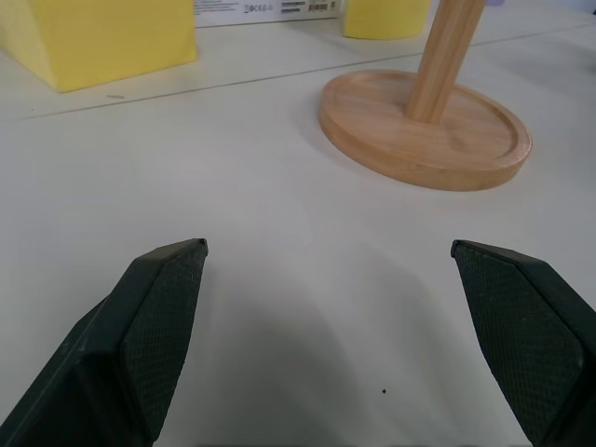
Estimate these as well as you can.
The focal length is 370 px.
- closest to lens, the spot at [167, 375] or the spot at [520, 192]: the spot at [167, 375]
- camera range to the spot at [257, 398]: 0.101 metres
- far object the spot at [186, 37] vs the spot at [290, 292]: the spot at [186, 37]
- farthest of the spot at [369, 334] and the spot at [339, 88]: the spot at [339, 88]
- distance from the spot at [167, 375] to the spot at [186, 37]: 0.248 metres
- dist the spot at [257, 398] to the spot at [290, 292]: 0.038 metres
- straight-line distance the spot at [520, 192] to the spot at [339, 88]: 0.123 metres
